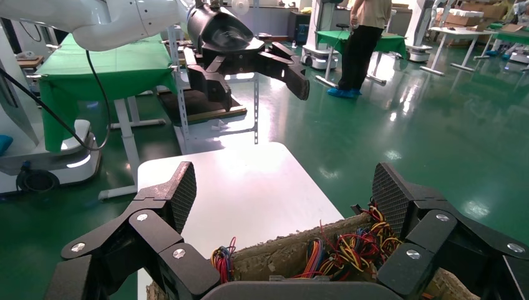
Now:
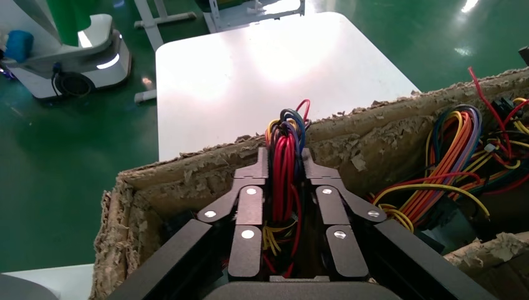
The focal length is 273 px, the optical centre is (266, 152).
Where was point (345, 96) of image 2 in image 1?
[282, 210]
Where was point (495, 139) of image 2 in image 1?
[334, 254]
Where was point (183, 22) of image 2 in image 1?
[153, 126]
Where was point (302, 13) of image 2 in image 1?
[256, 131]
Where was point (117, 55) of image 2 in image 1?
[89, 156]
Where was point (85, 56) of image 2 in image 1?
[58, 156]
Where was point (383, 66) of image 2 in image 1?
[310, 187]
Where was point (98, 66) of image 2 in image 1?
[68, 165]
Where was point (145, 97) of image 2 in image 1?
[109, 194]
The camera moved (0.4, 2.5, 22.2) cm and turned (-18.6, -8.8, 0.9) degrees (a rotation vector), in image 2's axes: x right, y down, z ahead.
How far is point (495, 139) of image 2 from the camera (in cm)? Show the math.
In image 1: (334, 254)
Lens distortion: small
Corrected for the turn = (334, 254) rotated by (18.6, 8.8, -0.9) degrees = (376, 162)
Disparity in x = 376 - 495 = -119 px
Pixels from centre = 376 - 266 = 110 px
Depth = (focal length · move right - pixels from centre · move ahead) / disparity = (273 · 0.4 - 110 · 22.2) / (-119) = (109.2 - 2442) / (-119) = -2332.8 / (-119) = 19.6 cm
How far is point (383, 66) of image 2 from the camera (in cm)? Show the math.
In image 1: (310, 187)
Lens distortion: small
Corrected for the turn = (310, 187) rotated by (18.6, 8.8, -0.9) degrees = (356, 96)
Disparity in y = 96 - 66 = 30 px
Pixels from centre = 96 - 152 = -56 px
Depth = (focal length · move down - pixels from centre · move ahead) / disparity = (273 · 2.5 - (-56) · 22.2) / 30 = (682.5 - (-1243.2)) / 30 = 1925.7 / 30 = 64.2 cm
